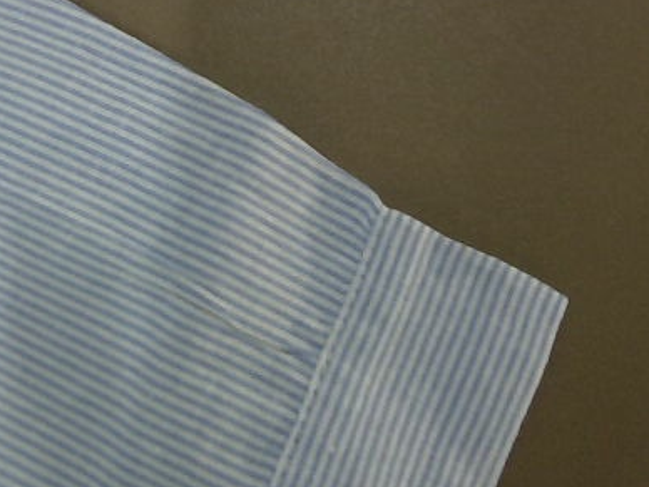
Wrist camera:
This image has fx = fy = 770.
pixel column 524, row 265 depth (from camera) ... 17.5 cm
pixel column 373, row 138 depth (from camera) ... 17.6 cm
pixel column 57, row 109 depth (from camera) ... 17.5 cm
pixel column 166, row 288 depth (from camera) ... 17.3 cm
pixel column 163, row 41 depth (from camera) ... 17.7 cm
